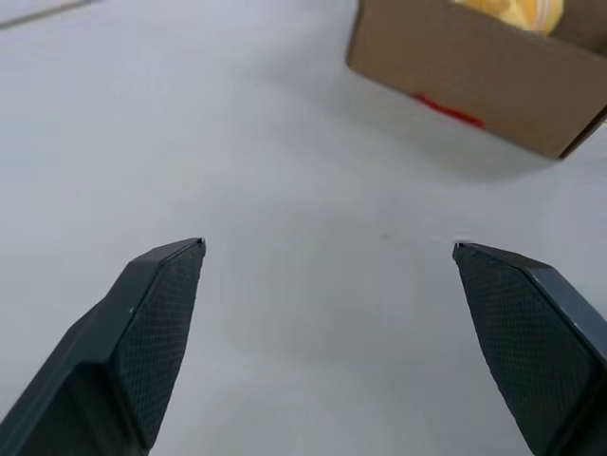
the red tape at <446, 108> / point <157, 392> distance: 11 inches.
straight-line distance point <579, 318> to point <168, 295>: 3 inches.
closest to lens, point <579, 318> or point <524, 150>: Point <579, 318>.
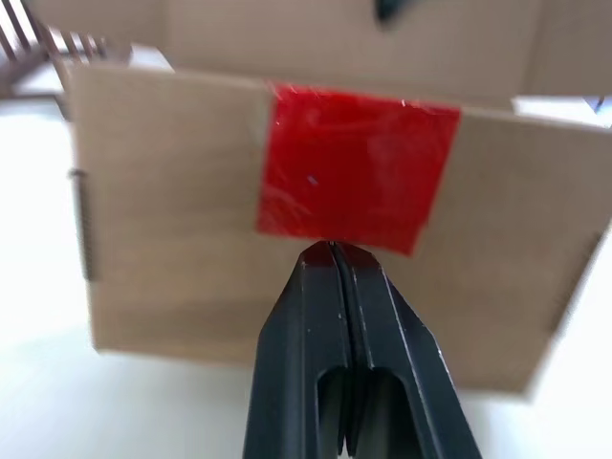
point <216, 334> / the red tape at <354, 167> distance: 2 inches.
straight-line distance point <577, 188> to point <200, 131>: 4 inches.
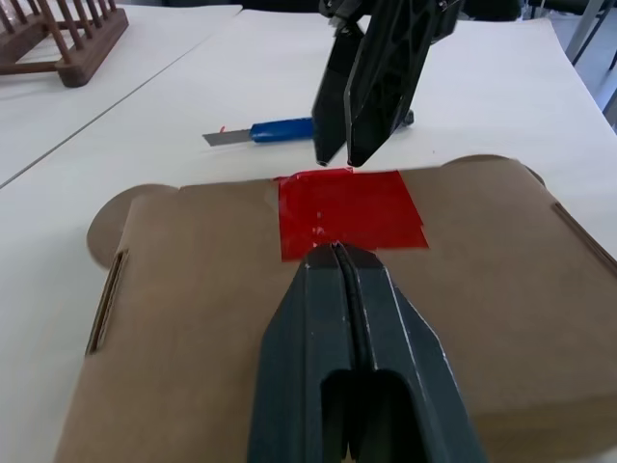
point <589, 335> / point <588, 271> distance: 1 inch.
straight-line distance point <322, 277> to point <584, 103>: 16 inches.
